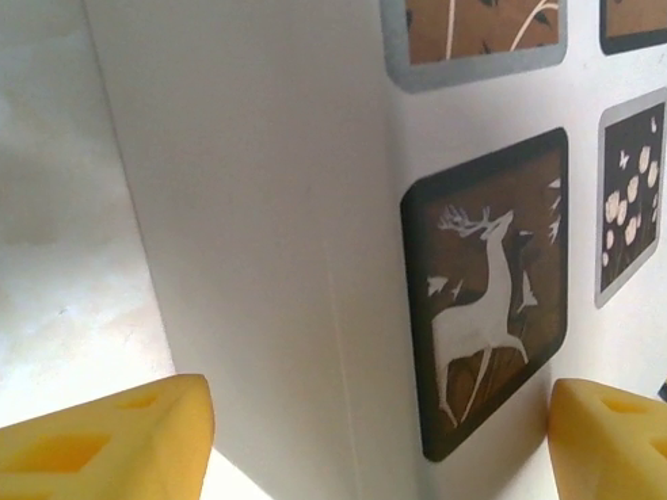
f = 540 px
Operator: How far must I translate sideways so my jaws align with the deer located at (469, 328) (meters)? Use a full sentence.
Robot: Seen from the wrist camera, the deer located at (469, 328) is offset from the fingertips by 0.012 meters to the right.
